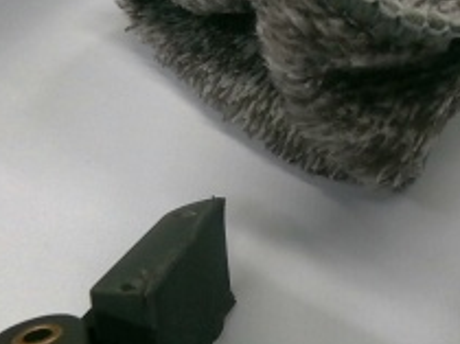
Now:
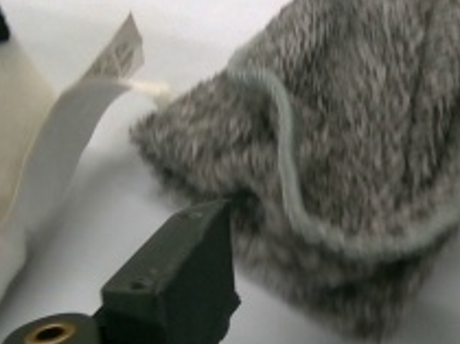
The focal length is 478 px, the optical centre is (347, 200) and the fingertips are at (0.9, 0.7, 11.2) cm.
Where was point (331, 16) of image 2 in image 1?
out of view
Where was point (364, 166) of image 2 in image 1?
out of view
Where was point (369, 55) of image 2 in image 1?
out of view
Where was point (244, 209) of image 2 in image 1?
[231, 48]
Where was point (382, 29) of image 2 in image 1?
out of view
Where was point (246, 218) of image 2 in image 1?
[232, 56]
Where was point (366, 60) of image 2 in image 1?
out of view
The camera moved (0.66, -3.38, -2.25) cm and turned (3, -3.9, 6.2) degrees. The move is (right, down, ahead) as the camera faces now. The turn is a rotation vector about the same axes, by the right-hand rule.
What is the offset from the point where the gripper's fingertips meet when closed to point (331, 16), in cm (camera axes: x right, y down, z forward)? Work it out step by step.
In image 1: out of view, so can't triangulate
Depth ≈ 12.7 cm
Right of the camera = (x - centre x) × depth / focal length = (331 - 347) × 12.7 / 478 = -0.4 cm
Down from the camera = (y - centre y) × depth / focal length = (16 - 200) × 12.7 / 478 = -4.9 cm
Offset = (right, down, depth) - fingertips = (-0.4, -4.9, 12.7) - (0.9, 0.7, 11.2) = (-1.3, -5.6, 1.5) cm
Between the fingers? no
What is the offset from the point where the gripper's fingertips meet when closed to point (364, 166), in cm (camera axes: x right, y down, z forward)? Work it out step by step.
In image 1: out of view, so can't triangulate
Depth ≈ 11.2 cm
Right of the camera = (x - centre x) × depth / focal length = (364 - 347) × 11.2 / 478 = 0.4 cm
Down from the camera = (y - centre y) × depth / focal length = (166 - 200) × 11.2 / 478 = -0.8 cm
Offset = (right, down, depth) - fingertips = (0.4, -0.8, 11.2) - (0.9, 0.7, 11.2) = (-0.5, -1.5, 0.0) cm
Between the fingers? maybe
